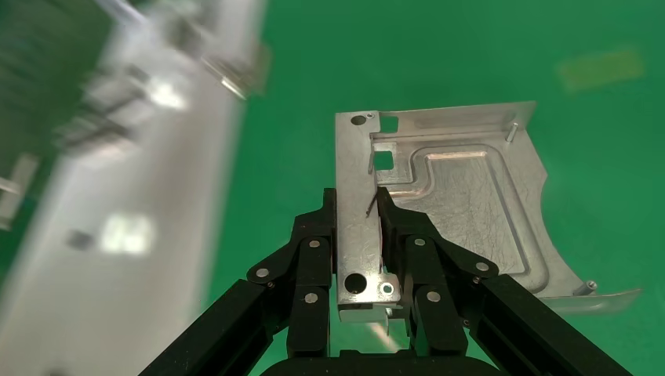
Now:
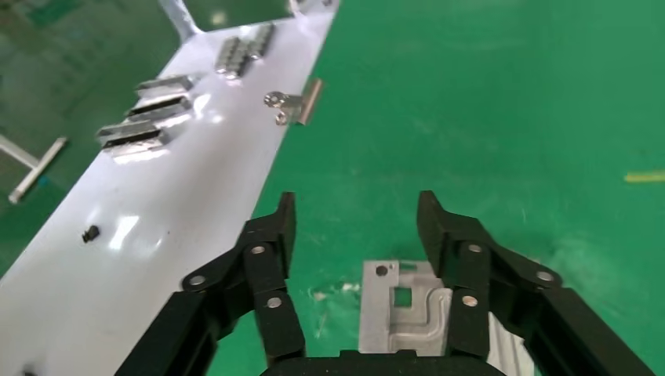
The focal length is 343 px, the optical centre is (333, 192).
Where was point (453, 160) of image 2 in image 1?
[406, 103]
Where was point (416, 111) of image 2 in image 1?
[365, 59]
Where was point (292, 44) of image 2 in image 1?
[236, 9]
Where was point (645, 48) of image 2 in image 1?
out of view
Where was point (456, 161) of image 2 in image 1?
[409, 103]
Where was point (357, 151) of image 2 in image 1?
[313, 110]
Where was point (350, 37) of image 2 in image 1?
out of view
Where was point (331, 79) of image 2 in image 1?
[276, 41]
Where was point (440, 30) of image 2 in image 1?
out of view
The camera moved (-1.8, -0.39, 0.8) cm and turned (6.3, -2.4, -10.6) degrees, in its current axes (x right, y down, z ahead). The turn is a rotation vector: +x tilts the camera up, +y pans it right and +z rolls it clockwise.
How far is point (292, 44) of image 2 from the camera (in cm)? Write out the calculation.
Match in image 1: (236, 9)
Lens distortion: small
Corrected for the turn = (236, 9) rotated by (-6.3, 2.4, 10.6) degrees = (286, 44)
Disparity in x = 286 − 292 = -6 px, too small to triangulate
Depth by eye ≈ 72.2 cm
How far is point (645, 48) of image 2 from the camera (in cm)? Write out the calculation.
Match in image 1: out of view, so can't triangulate
Depth by eye ≈ 32.4 cm
